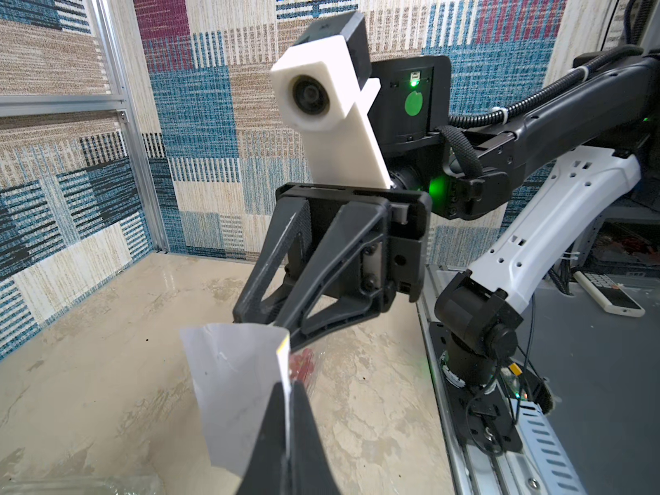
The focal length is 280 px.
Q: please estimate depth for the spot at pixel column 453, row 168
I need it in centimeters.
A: 26.1 centimeters
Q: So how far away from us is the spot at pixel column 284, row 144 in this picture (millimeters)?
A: 637 millimeters
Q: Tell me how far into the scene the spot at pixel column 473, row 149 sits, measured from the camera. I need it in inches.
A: 10.4 inches
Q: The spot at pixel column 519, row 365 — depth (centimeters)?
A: 47.6 centimeters
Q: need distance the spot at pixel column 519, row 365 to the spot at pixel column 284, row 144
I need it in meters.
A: 0.584 meters
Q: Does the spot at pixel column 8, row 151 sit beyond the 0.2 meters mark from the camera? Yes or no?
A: yes
